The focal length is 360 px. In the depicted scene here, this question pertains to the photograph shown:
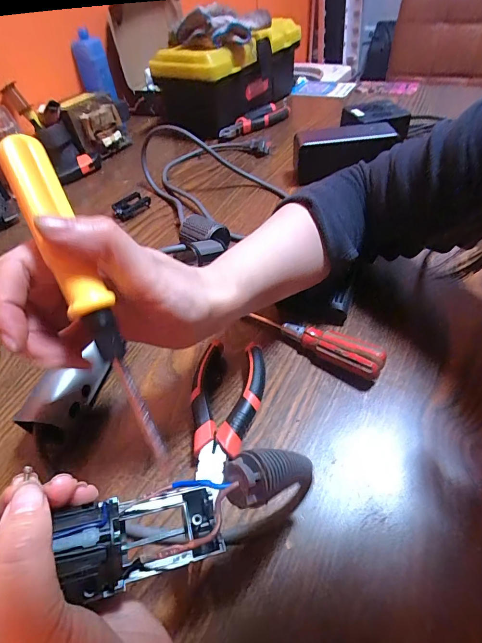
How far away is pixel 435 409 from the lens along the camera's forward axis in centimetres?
25.8

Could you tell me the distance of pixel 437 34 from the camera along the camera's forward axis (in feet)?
3.292

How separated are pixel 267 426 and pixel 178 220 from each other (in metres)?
0.305

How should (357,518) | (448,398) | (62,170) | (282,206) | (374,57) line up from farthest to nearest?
1. (374,57)
2. (62,170)
3. (282,206)
4. (448,398)
5. (357,518)

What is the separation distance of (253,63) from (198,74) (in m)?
0.111

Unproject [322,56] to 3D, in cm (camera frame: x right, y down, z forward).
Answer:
(28.1, -92.1, 125.4)

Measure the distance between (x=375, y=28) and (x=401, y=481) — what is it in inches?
60.39

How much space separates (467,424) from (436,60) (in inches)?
47.28

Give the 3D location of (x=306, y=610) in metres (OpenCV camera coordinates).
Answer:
(0.034, 0.152, 0.189)

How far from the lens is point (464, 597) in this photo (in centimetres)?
18.9

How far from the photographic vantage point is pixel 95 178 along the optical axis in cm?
54.9

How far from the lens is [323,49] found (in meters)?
1.241

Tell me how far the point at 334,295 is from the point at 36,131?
1.779 ft

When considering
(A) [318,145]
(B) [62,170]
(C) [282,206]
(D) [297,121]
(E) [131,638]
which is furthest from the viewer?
(D) [297,121]

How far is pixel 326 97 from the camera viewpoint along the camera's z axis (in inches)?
27.40

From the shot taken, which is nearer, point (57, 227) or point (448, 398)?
point (57, 227)

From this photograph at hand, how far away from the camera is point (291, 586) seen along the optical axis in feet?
0.641

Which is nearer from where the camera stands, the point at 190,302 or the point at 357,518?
the point at 190,302

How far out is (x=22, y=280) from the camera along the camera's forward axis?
0.157 metres

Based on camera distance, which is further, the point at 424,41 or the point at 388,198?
the point at 424,41

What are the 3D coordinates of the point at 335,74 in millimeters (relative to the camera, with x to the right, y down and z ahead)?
(254, -668, 976)

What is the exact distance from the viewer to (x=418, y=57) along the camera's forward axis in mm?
1024

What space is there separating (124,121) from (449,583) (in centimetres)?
73.1
